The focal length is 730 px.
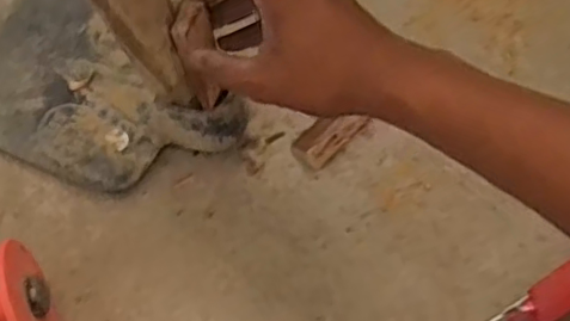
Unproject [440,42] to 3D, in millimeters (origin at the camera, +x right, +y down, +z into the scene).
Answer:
(124, -95, 618)

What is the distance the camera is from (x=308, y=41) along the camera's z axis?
1.292 ft

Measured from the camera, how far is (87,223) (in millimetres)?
518

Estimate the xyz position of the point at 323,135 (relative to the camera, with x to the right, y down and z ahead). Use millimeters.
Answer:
(28, -18, 550)

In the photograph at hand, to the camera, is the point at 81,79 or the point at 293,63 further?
the point at 81,79

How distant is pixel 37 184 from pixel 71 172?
28 millimetres

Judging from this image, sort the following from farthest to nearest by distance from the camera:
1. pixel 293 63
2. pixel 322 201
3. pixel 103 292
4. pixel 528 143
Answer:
1. pixel 322 201
2. pixel 103 292
3. pixel 293 63
4. pixel 528 143

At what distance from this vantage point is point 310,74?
1.299ft

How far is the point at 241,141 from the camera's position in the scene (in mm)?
554

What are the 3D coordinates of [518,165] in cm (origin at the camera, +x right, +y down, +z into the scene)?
(10.7, 0.3, 35.3)

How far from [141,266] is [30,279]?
0.087m

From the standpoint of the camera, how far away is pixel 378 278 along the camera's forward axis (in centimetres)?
52.8

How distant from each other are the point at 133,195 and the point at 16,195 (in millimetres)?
87

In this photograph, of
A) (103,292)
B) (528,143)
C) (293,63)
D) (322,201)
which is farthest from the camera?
(322,201)

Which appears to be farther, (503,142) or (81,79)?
(81,79)

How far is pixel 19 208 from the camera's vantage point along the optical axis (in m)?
0.518

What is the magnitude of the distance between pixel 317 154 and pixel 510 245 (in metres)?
0.150

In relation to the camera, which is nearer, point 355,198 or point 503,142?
point 503,142

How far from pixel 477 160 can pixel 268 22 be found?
0.132 meters

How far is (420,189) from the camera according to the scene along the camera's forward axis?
551 mm

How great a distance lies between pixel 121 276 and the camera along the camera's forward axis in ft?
1.656

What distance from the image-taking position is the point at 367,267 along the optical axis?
1.739 feet

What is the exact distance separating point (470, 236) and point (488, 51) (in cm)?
16.2
